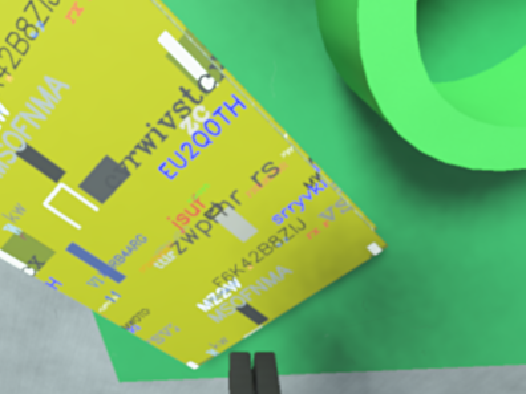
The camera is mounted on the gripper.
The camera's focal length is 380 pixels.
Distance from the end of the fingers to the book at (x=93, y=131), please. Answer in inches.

3.9 in

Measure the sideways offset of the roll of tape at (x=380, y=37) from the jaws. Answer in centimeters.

3.1 cm to the right

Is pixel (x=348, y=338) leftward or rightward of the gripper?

right

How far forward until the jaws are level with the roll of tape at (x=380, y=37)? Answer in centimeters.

3.6 cm

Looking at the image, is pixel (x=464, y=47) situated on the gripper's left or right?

right

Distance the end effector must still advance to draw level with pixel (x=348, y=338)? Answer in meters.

0.078 m

